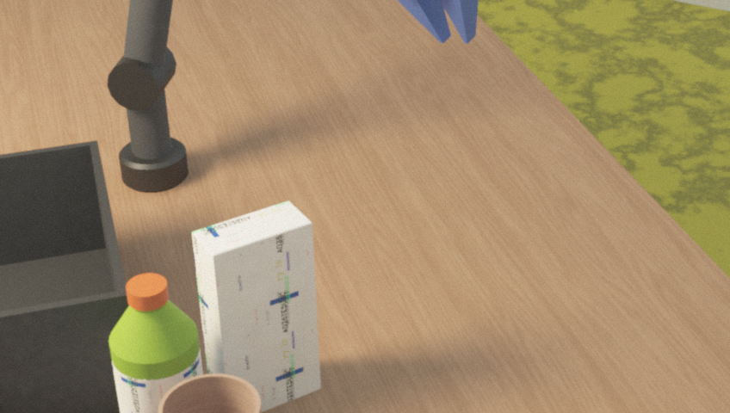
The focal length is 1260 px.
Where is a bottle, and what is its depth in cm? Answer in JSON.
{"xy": [151, 346], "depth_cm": 92.5}
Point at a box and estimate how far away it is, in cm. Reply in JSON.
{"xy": [261, 301], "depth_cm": 98.3}
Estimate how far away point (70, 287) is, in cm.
119.0
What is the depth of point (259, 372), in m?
1.017
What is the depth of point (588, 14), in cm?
380.7
